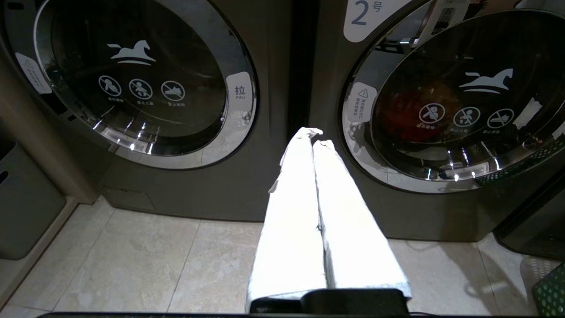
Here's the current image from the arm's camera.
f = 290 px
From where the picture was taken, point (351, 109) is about 67.2 cm away.
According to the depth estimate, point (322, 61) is 61.3 cm from the camera.
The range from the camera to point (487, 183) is 78.7 cm.
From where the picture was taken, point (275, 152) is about 82.9 cm away.
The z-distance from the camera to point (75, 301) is 93.0 cm.
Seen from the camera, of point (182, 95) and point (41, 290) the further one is point (41, 290).
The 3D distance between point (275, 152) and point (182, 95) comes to 28.4 cm.
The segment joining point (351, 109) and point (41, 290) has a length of 111.4 cm.
